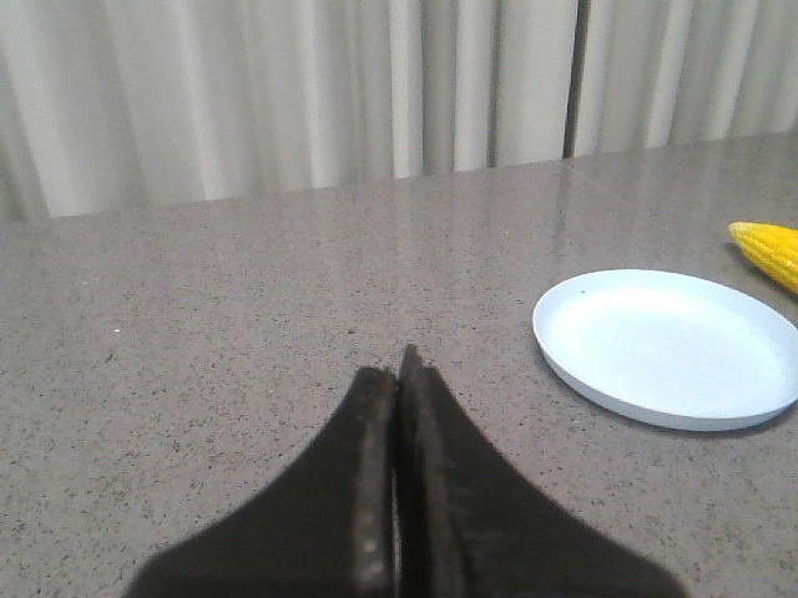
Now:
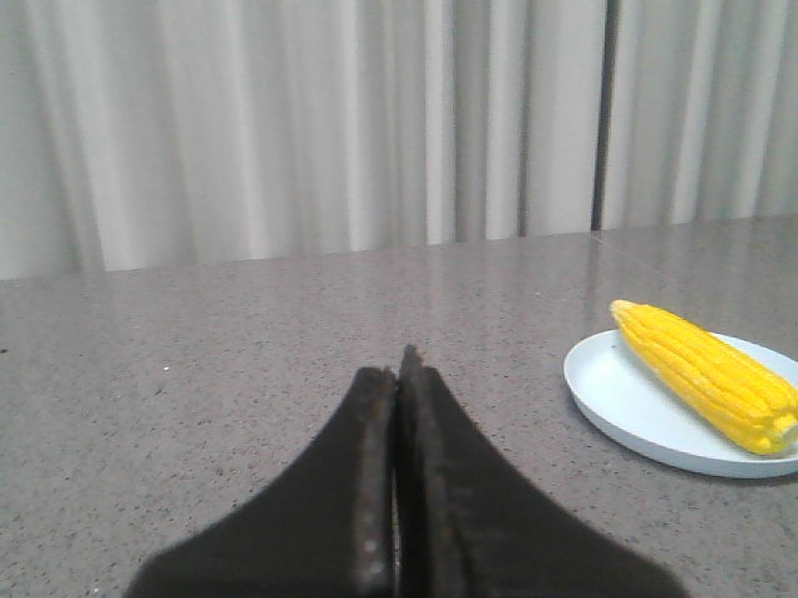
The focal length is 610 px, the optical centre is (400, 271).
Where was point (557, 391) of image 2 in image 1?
[525, 343]
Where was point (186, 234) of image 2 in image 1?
[134, 176]
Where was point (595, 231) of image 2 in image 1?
[567, 158]
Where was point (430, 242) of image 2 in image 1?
[397, 176]
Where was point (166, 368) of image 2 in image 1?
[117, 330]
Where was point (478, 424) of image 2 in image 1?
[444, 382]
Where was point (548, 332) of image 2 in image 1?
[516, 275]
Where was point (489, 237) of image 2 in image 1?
[458, 168]
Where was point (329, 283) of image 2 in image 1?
[290, 226]
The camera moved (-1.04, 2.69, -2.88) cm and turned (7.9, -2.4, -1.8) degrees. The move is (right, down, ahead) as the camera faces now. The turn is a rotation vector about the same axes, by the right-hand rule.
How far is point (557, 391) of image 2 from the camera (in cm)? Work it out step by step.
Match in image 1: (525, 343)
Lens distortion: small
Without the rotation = (525, 343) rotated by (-7.9, 2.4, 1.8) degrees = (552, 436)
Shift in y = 436 − 391 = 45 px
Pixels from centre = 436 − 271 = 165 px
Depth = (focal length × move down − pixels from centre × move ahead) ÷ shift = (610 × 2.69 − 165 × (-2.88)) ÷ 45 = (1640.9 − (-475.2)) ÷ 45 = 2116.1 ÷ 45 = 47.0 cm
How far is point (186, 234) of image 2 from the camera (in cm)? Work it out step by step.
Match in image 1: (134, 176)
Lens distortion: small
Without the rotation = (134, 176) rotated by (-7.9, 2.4, 1.8) degrees = (169, 254)
Shift in y = 254 − 234 = 20 px
Pixels from centre = 254 − 271 = -17 px
Depth = (focal length × move down − pixels from centre × move ahead) ÷ shift = (610 × 2.69 − (-17) × (-2.88)) ÷ 20 = (1640.9 − 48.96) ÷ 20 = 1591.94 ÷ 20 = 79.6 cm
